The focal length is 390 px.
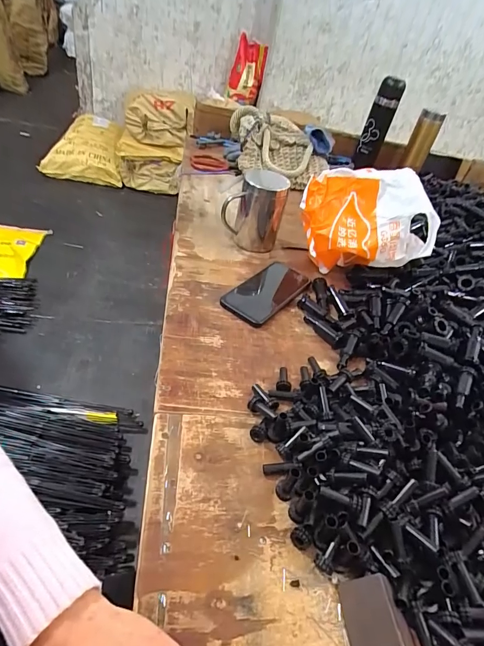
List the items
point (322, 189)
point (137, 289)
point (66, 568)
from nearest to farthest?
1. point (66, 568)
2. point (322, 189)
3. point (137, 289)

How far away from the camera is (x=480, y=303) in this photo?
580 mm

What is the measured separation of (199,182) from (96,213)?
4.534 ft

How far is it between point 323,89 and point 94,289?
178.8 cm

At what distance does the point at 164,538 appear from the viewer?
32.7 cm

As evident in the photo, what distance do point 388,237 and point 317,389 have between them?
27.5 cm

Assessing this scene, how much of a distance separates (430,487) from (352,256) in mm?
366

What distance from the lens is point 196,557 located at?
32.0cm

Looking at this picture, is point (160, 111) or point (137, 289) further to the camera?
point (160, 111)

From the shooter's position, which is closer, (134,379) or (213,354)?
(213,354)

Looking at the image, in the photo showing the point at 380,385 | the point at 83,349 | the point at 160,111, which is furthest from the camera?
the point at 160,111

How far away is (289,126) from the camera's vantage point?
3.115ft

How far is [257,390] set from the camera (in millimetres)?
448

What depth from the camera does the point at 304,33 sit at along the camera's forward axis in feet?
6.849

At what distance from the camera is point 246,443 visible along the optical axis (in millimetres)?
407

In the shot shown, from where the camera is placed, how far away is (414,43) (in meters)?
2.211

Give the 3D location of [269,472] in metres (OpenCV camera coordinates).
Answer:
(0.028, 0.149, 0.383)

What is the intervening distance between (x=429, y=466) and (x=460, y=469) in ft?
0.128

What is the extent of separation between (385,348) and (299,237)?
1.233 feet

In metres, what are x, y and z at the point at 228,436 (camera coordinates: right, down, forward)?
(-0.015, 0.120, 0.408)

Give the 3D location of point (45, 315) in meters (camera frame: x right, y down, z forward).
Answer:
(-0.735, -0.026, 1.440)

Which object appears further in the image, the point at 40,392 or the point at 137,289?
the point at 137,289

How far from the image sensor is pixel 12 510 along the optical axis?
30.2 centimetres
